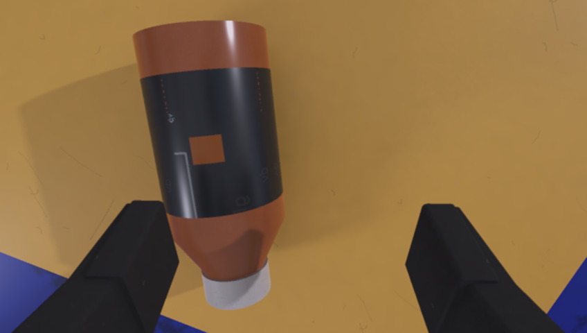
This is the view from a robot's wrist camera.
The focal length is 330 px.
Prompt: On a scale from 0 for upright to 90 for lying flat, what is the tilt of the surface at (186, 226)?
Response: about 64°

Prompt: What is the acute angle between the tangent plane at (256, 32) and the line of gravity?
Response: about 27°

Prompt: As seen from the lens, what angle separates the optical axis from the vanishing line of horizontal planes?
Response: about 78°

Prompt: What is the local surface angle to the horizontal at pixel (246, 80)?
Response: about 42°

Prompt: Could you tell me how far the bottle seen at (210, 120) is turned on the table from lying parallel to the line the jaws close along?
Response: about 84°

